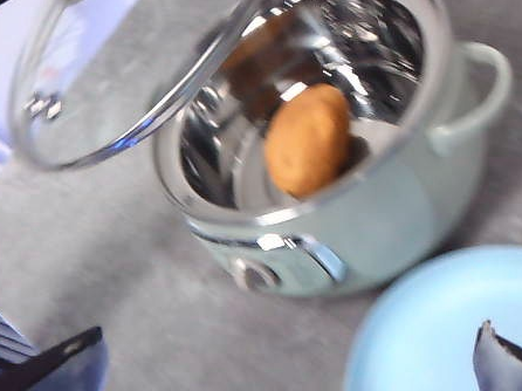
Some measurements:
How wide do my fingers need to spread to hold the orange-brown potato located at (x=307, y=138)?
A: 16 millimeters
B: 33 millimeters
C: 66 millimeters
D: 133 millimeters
C
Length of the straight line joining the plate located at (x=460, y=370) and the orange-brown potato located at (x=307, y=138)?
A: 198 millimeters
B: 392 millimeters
A
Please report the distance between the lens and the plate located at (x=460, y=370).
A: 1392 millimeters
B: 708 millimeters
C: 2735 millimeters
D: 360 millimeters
D
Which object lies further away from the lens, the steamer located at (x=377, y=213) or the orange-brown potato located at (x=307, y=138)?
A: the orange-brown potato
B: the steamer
A
